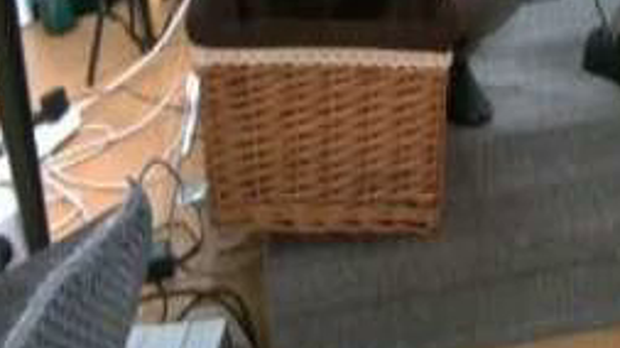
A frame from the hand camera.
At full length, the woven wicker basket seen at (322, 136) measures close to 29 centimetres.
